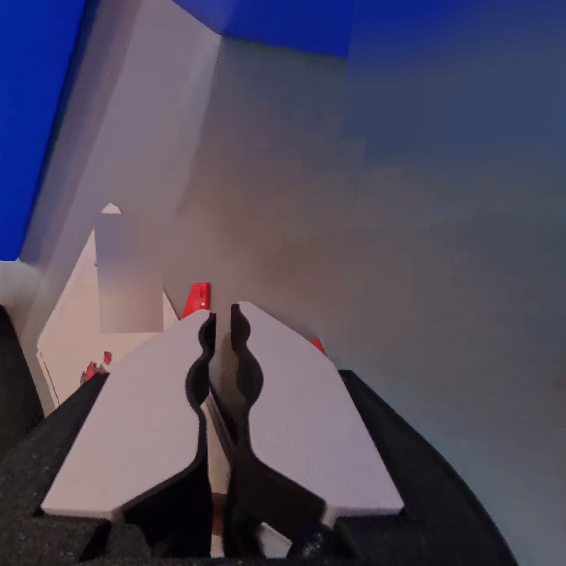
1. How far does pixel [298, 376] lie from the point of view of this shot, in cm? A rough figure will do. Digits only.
9
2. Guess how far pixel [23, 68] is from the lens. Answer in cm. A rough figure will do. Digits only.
22
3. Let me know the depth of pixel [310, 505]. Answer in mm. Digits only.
61
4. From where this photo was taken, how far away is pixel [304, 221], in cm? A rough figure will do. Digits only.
14
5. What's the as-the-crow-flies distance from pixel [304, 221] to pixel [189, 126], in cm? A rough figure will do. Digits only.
8
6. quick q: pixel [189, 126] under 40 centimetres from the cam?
Yes.
